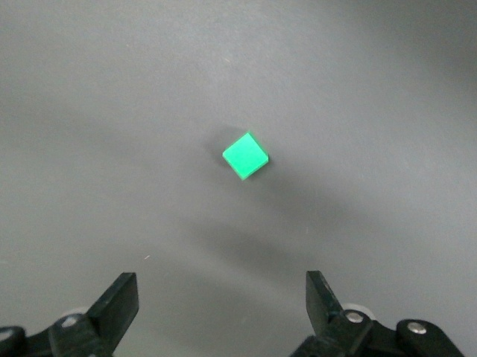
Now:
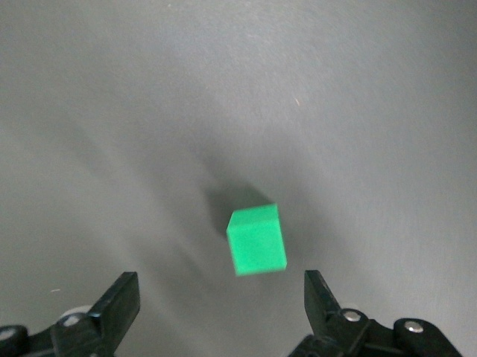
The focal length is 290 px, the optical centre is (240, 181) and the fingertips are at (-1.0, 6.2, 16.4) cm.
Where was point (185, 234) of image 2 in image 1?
[196, 176]
